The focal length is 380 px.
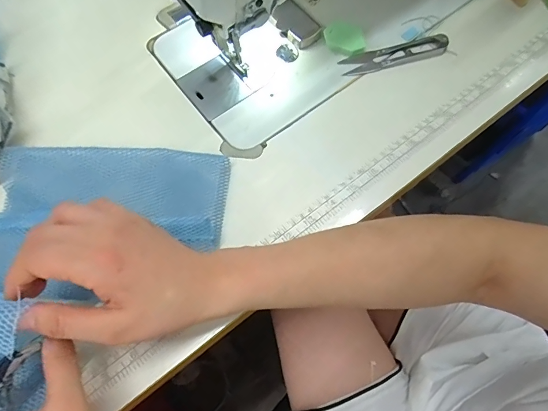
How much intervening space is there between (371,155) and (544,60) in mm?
223

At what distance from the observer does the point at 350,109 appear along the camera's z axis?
0.456m

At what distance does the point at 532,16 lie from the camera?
0.403 metres

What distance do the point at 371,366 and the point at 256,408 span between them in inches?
24.08

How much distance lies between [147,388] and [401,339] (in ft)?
1.089

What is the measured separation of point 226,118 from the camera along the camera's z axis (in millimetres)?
386

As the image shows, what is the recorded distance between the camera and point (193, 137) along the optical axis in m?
0.402

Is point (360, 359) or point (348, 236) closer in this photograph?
point (348, 236)

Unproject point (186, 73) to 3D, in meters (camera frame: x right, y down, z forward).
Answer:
(-0.093, -0.142, 0.409)

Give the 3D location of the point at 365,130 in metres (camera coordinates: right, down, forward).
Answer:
(0.116, -0.095, 0.471)

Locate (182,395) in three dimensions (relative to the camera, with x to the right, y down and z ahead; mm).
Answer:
(-214, 447, 900)

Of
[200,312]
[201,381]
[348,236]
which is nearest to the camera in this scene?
[200,312]

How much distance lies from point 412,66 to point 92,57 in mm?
361

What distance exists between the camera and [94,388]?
0.297m

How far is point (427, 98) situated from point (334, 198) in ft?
0.654

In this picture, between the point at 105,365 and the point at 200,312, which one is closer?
the point at 200,312

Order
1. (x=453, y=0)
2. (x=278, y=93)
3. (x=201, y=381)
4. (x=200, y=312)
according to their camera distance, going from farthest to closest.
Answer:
(x=201, y=381) → (x=453, y=0) → (x=278, y=93) → (x=200, y=312)

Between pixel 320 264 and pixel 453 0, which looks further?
pixel 453 0

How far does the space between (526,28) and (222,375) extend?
898mm

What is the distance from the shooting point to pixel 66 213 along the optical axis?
0.904 ft

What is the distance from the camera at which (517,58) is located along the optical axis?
0.392m

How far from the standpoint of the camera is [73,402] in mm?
247

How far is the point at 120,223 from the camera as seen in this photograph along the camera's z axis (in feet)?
0.904
